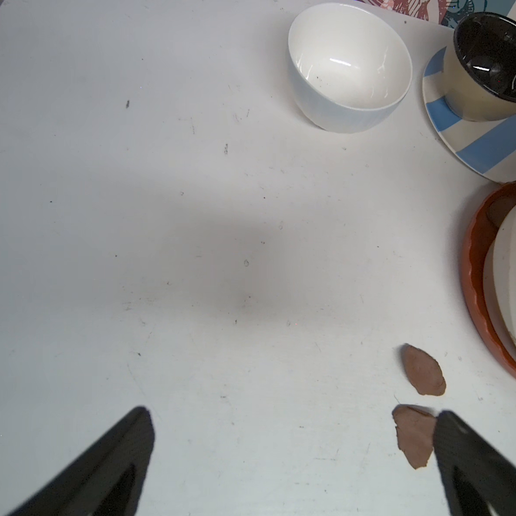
Q: Measure the gap from the fingertips to the brown saucer @ (482, 231). No need to be exact. Spell it out.
A: eleven inches
Q: Figure out whether the small white bowl @ (349, 53) lies left or right of the hand.
A: right
Q: Still short of the small white bowl @ (349, 53) after the jaws advance 7 inches straight ahead?
A: yes
Q: From the end effector's own viewpoint, up or down to point at the small white bowl @ (349, 53)?
A: up
